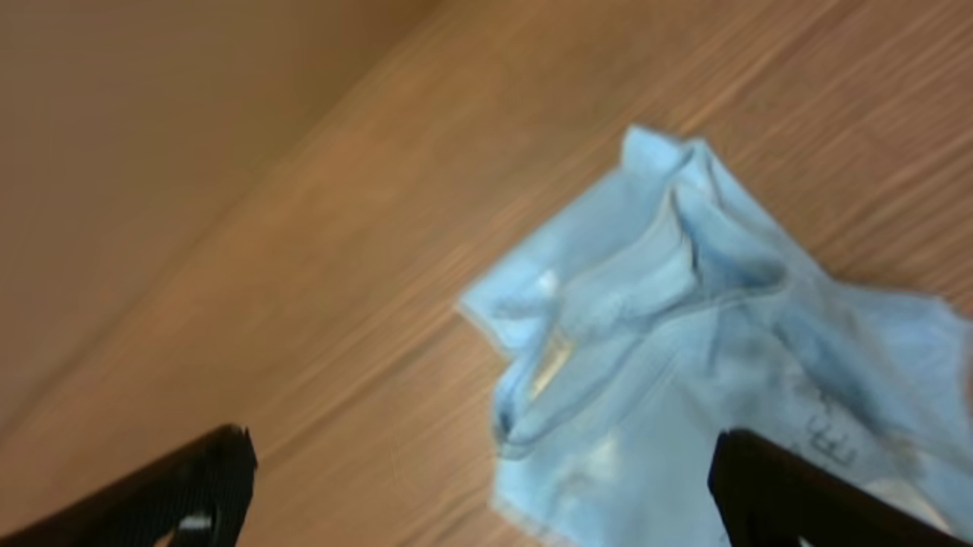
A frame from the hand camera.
What's the lateral misalignment of the blue fabric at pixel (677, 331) relative to the jaws?
1) 4.0 inches to the right
2) 4.0 inches to the left
1)
Does the TCP fall short of the blue fabric after 3 inches along its heading?
1) Yes
2) No
1)
